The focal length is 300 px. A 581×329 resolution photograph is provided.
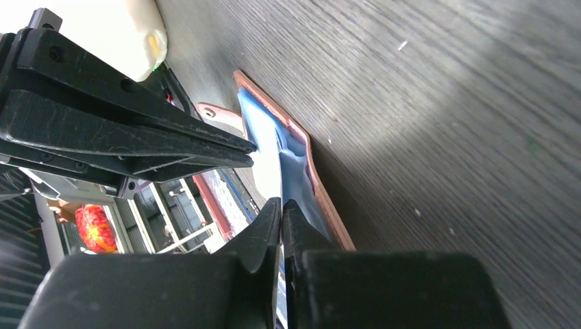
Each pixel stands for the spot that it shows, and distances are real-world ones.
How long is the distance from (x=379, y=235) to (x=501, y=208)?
2.32 inches

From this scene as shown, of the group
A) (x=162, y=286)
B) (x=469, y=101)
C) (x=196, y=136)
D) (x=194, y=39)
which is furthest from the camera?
(x=194, y=39)

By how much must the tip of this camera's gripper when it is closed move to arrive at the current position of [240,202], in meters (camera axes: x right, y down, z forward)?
(-0.062, 0.030, 0.269)

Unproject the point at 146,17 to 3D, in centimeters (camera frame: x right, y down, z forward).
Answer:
(-14.5, -15.6, 30.5)

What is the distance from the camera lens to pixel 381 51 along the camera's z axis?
0.076m

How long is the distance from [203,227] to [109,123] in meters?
4.091

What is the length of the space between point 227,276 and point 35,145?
0.146 metres

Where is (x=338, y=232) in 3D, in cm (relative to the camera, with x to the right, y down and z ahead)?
(2.2, 2.7, 12.5)

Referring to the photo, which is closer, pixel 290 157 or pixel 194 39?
pixel 290 157

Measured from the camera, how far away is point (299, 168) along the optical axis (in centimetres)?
14.1

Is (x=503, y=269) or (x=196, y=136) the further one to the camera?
(x=196, y=136)

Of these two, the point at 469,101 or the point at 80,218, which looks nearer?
the point at 469,101

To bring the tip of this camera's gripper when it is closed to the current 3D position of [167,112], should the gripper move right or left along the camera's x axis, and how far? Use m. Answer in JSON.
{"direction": "left", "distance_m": 0.065}

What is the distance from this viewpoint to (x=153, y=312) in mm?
30

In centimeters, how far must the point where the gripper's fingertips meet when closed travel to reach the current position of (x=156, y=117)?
8.5

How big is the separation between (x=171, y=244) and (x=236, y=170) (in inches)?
158.61

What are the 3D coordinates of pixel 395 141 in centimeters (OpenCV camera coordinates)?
(3.2, -0.8, 8.7)

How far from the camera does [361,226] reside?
13.2cm

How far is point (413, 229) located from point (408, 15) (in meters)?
0.066

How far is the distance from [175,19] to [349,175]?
0.233 meters

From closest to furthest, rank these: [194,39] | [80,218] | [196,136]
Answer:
1. [196,136]
2. [194,39]
3. [80,218]

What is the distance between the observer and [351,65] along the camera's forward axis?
8.8 cm

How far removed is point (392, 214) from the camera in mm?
107

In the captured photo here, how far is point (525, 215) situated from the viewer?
0.062 meters

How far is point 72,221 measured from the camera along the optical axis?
386.9 centimetres

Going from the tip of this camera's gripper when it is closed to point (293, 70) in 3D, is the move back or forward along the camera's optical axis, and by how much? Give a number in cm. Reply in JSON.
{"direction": "back", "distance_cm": 2.8}

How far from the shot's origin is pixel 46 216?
12.476 feet
